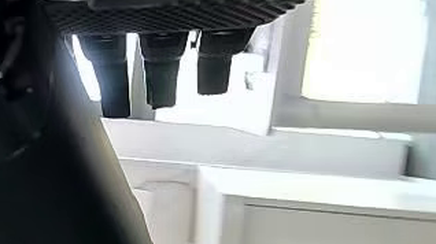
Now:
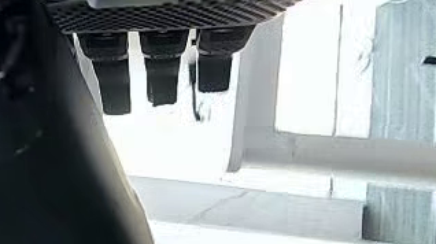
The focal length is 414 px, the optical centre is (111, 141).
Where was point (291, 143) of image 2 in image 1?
[316, 110]
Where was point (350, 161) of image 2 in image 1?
[363, 122]
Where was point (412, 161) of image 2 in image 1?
[414, 121]
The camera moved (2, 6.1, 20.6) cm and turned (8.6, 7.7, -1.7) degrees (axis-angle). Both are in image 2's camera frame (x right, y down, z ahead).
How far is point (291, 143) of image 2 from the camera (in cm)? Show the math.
Match in image 1: (316, 110)
Lens distortion: small
Corrected for the turn = (316, 110) rotated by (-8.6, -7.7, 1.7) degrees = (251, 177)
Parallax in x = 251 - 291 = -40 px
Pixels from centre = 251 - 111 = 140 px
Depth = (focal length * move right - pixels from centre * move ahead) / parallax = (414 * 2 - 140 * 20.6) / (-40) = (828 - 2884) / (-40) = -2056 / (-40) = 51.4 cm
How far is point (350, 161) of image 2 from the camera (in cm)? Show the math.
Match in image 1: (363, 122)
Lens distortion: small
Corrected for the turn = (363, 122) rotated by (-8.6, -7.7, 1.7) degrees = (293, 190)
Parallax in x = 293 - 350 = -57 px
Pixels from centre = 293 - 111 = 182 px
Depth = (focal length * move right - pixels from centre * move ahead) / parallax = (414 * 2 - 182 * 20.6) / (-57) = (828 - 3749.2) / (-57) = -2921.2 / (-57) = 51.2 cm
